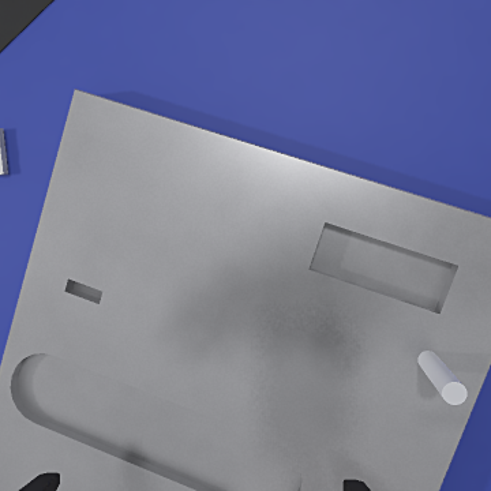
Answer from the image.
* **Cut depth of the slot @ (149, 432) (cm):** 0.5
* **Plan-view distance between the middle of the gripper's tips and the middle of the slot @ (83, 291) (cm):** 7.1
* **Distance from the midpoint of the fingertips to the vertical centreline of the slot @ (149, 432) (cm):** 3.7
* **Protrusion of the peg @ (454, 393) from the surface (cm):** 3.0
